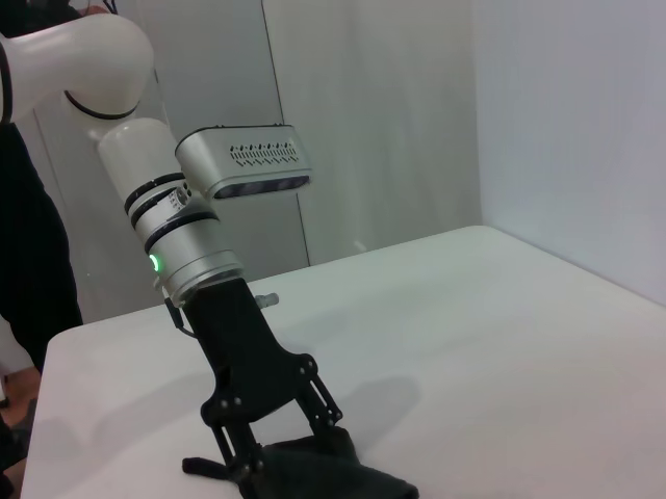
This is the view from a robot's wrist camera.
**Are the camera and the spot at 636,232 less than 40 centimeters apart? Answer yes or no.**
No.

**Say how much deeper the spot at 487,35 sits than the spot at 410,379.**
22 centimeters.

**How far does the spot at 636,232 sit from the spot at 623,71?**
16 centimeters.

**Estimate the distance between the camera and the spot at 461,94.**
113 centimeters.

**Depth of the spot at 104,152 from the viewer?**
46 centimeters.

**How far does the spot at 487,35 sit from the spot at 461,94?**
35 centimeters.

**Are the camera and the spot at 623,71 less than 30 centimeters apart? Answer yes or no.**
No.

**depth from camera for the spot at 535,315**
64 centimeters.

